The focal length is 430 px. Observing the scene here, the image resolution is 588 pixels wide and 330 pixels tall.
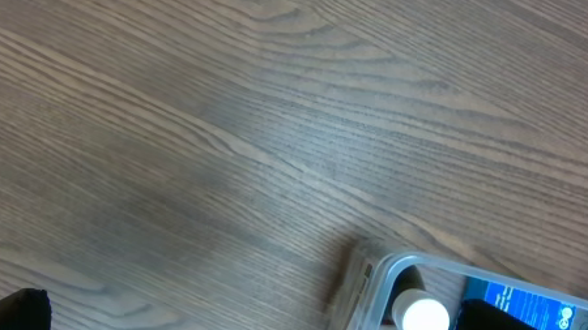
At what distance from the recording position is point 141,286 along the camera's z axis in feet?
1.15

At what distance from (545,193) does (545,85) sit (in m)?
0.10

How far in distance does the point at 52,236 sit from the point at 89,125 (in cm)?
9.8

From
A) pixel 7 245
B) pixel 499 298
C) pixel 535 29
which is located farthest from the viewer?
pixel 535 29

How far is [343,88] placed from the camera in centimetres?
37.2

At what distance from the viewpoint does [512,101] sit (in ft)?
1.31

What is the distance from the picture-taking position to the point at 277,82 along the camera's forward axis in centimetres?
36.2

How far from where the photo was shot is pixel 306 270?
37.3 centimetres

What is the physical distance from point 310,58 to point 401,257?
0.596 ft

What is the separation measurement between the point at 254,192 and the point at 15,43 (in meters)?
0.23

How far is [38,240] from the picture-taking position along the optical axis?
1.093 feet

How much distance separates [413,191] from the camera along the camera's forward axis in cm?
38.6

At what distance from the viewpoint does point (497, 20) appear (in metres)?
0.39

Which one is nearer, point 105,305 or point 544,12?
point 105,305

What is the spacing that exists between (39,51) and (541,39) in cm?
43.6

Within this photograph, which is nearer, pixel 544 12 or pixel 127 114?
pixel 127 114

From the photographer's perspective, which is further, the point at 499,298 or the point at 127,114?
the point at 499,298

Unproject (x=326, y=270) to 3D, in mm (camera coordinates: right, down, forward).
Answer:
(27, 93, 376)

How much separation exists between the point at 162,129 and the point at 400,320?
229 mm

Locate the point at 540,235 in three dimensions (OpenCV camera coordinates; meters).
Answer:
(0.223, 0.064, 0.409)

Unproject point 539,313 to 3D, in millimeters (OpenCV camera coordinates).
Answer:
(203, 124, 372)

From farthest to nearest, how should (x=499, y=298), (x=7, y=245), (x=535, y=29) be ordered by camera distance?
(x=535, y=29), (x=499, y=298), (x=7, y=245)

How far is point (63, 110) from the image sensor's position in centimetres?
33.3
